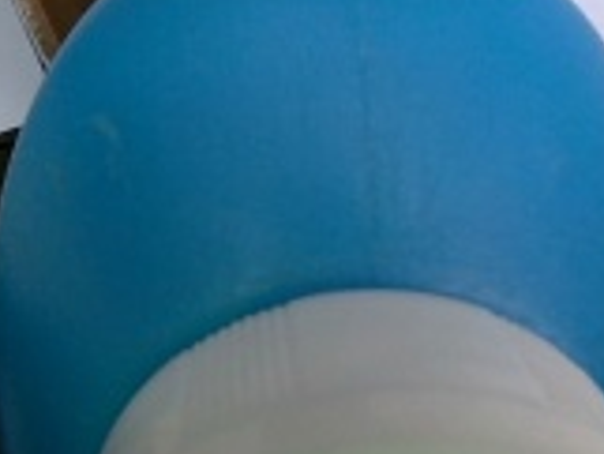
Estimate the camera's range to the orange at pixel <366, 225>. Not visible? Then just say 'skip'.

skip

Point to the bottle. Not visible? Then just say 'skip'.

<335, 144>

